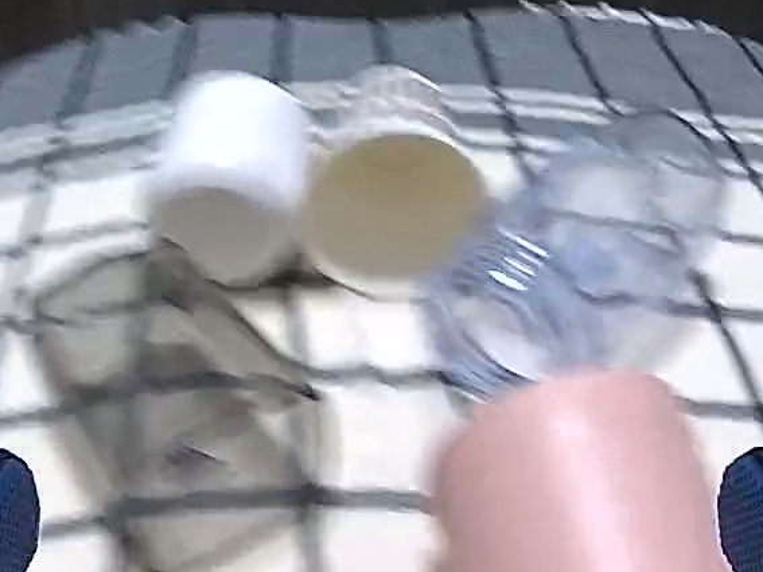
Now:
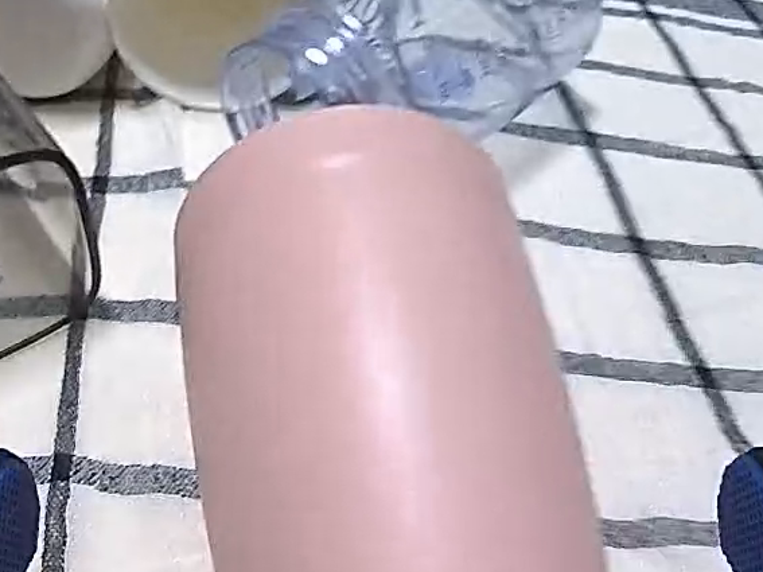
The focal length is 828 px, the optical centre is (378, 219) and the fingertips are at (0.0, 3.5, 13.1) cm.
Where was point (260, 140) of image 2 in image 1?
[509, 402]
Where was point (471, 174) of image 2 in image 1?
[665, 414]
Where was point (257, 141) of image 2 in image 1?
[507, 403]
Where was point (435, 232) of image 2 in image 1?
[645, 469]
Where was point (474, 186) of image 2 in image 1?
[667, 424]
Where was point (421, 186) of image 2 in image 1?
[633, 433]
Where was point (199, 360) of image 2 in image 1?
out of view
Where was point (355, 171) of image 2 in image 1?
[588, 429]
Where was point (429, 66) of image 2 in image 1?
[571, 243]
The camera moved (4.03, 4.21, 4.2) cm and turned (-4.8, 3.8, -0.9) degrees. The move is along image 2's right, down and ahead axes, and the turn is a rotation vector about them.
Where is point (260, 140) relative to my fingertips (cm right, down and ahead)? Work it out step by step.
In image 1: (509, 402)
Lens distortion: small
With the camera's turn undone = (509, 402) rotated by (4.8, -3.8, 0.9) degrees = (449, 331)
Disparity in y = 331 − 140 = 191 px
Pixels from centre = 331 − 219 = 112 px
Depth = (focal length × move down − pixels from centre × move ahead) / disparity = (828 × 4.21 − 112 × 4.2) / 191 = (3485.88 − 470.4) / 191 = 3015.48 / 191 = 15.8 cm
Right of the camera = (x − centre x) × depth / focal length = (260 − 378) × 15.8 / 828 = -2.3 cm
Down from the camera = (y − centre y) × depth / focal length = (140 − 219) × 15.8 / 828 = -1.5 cm
From the fingertips = (right, down, depth) − fingertips = (-2.3, -1.5, 15.8) − (0.0, 3.5, 13.1) = (-2.3, -5.0, 2.7) cm
Between the fingers? no
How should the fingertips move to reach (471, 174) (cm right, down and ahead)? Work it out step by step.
In image 1: (665, 414)
Lens distortion: too large to triangulate
Estimated depth ≈ 15.6 cm
Right of the camera = (x − centre x) × depth / focal length = (471 − 378) × 15.6 / 828 = 1.8 cm
Down from the camera = (y − centre y) × depth / focal length = (174 − 219) × 15.6 / 828 = -0.8 cm
From the fingertips = (right, down, depth) − fingertips = (1.8, -0.8, 15.6) − (0.0, 3.5, 13.1) = (1.8, -4.3, 2.5) cm
Between the fingers? no
